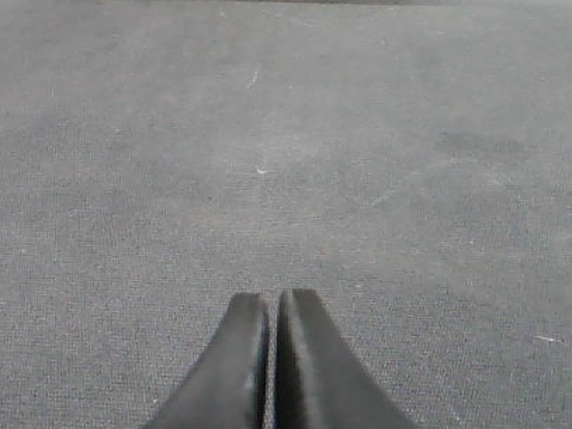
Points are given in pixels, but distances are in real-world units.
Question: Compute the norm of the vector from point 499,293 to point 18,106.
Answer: 40.5 centimeters.

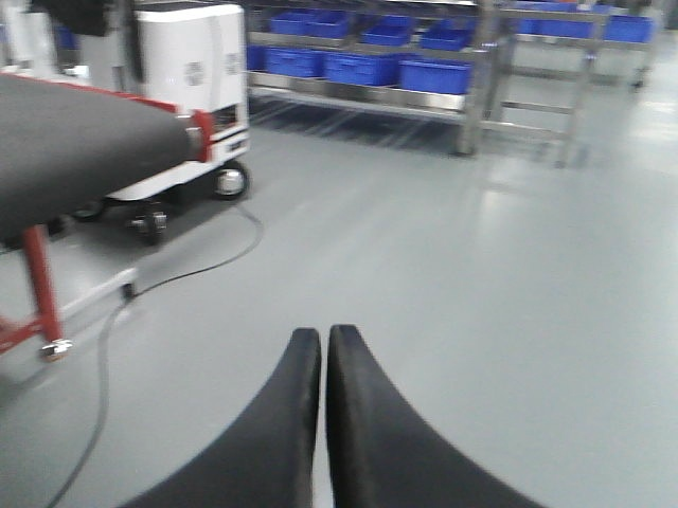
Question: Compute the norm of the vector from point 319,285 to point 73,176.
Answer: 117.0 centimeters.

